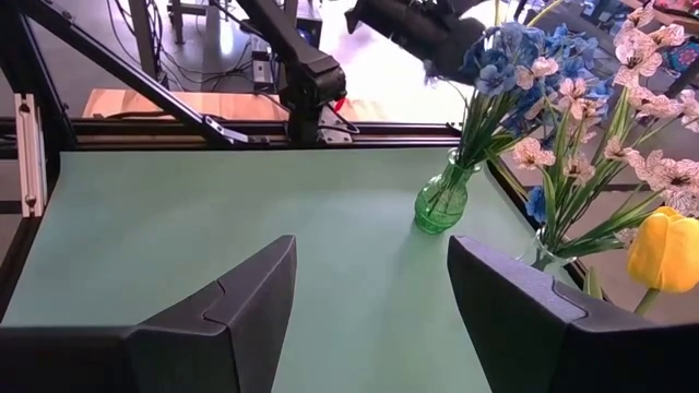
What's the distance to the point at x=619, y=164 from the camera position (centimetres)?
Approx. 29.2 centimetres.
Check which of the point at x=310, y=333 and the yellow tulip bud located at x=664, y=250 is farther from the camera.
The point at x=310, y=333.
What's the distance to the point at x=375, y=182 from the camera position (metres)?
Approx. 0.609 metres.
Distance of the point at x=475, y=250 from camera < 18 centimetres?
Yep.
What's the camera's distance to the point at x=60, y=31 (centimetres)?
Approx. 40.3 centimetres.
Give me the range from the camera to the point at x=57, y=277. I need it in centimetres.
Approx. 39.2 centimetres.
